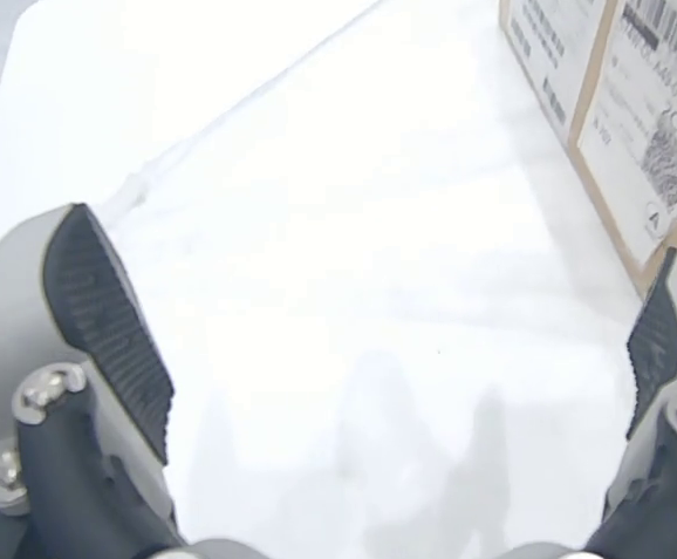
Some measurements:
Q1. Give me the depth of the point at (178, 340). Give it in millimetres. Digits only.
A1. 276

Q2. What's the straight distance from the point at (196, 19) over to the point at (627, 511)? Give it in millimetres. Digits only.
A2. 409

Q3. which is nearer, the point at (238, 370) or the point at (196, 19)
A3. point at (238, 370)

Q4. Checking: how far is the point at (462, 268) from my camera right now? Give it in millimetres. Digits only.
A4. 267

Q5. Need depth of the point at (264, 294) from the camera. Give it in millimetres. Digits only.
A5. 280

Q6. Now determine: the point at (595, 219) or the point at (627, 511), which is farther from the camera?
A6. point at (595, 219)

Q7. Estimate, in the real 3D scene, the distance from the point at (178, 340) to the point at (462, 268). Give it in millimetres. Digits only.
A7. 140

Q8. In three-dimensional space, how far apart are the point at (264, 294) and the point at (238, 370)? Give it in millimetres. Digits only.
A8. 39

